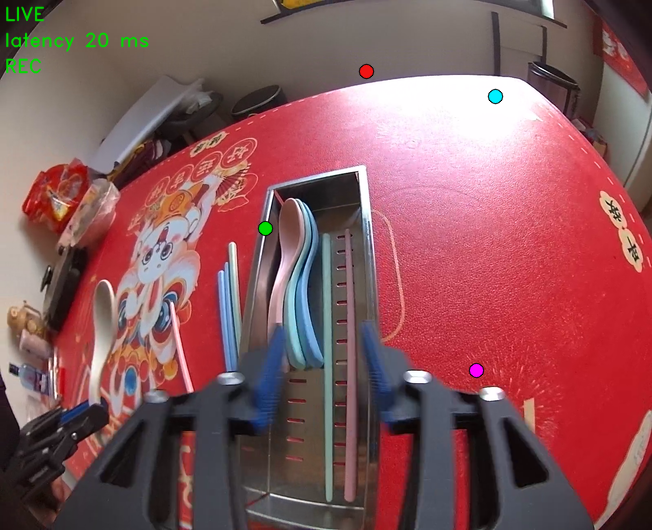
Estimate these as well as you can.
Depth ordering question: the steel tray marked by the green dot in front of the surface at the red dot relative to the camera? yes
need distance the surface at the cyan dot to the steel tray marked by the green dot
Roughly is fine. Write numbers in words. four hundred thirty-eight millimetres
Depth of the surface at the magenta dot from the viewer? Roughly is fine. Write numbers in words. one hundred forty-four millimetres
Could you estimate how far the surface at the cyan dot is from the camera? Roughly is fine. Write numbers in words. two hundred seventy-two millimetres
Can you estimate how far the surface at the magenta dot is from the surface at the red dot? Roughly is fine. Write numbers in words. one thousand two hundred four millimetres
